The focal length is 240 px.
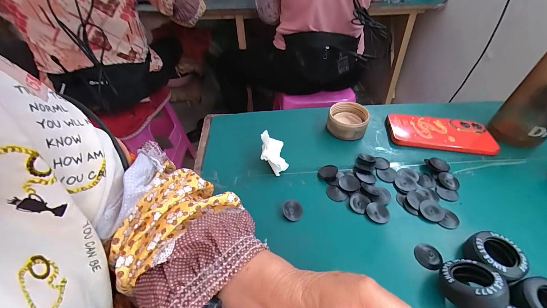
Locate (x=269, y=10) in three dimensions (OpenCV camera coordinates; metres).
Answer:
(-0.013, -0.463, 0.774)

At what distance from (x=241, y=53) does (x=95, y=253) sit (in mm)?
1001

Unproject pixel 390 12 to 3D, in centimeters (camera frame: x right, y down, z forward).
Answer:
(45.1, -54.5, 92.3)

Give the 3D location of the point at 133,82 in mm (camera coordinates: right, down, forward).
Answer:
(-463, -235, 790)

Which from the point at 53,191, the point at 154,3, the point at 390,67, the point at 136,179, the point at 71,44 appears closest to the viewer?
the point at 53,191

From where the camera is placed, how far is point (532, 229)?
0.306 m

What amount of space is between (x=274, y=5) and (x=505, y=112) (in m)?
0.656

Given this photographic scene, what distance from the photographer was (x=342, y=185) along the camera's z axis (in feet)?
1.106

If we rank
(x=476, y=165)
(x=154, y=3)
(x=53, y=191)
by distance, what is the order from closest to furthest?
(x=53, y=191) < (x=476, y=165) < (x=154, y=3)

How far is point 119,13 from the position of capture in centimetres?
65.6

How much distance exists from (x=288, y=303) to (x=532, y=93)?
0.497m

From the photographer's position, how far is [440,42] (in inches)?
55.72

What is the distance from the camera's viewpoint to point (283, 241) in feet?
0.972

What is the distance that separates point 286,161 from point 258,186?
0.061m

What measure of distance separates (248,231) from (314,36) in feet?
2.301

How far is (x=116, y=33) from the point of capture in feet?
2.250

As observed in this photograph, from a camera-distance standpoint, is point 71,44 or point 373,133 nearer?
point 373,133

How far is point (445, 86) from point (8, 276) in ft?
6.549

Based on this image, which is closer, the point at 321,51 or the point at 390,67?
the point at 321,51

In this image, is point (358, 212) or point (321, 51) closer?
point (358, 212)

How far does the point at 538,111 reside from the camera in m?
0.373

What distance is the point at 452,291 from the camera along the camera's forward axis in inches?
8.86

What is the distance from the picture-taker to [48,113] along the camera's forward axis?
164 millimetres
